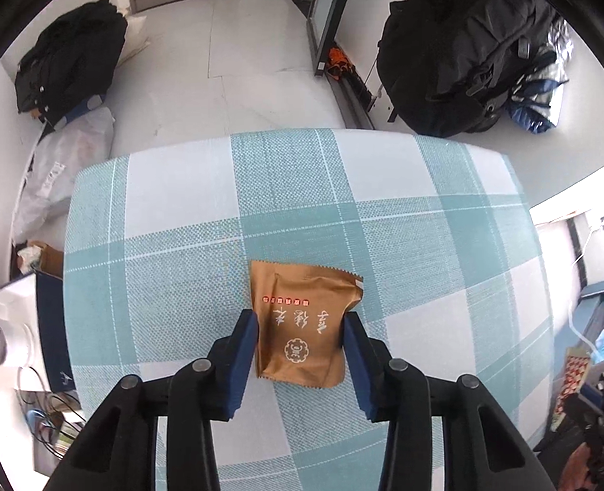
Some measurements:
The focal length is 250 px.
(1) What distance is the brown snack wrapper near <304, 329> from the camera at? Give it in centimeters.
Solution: Somewhere near 11.5 cm.
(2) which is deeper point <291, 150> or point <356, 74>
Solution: Point <356, 74> is the farther one.
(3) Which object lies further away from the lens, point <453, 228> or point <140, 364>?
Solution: Point <453, 228> sits farther back.
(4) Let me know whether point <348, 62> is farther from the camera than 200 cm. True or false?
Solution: false
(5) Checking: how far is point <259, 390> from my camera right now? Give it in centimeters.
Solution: Looks like 11.7 cm.
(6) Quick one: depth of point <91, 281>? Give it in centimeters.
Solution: The depth is 11.3 cm.
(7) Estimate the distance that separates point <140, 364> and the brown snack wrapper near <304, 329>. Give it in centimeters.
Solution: roughly 9.6 cm
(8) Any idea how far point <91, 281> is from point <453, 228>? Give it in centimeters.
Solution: About 25.7 cm.
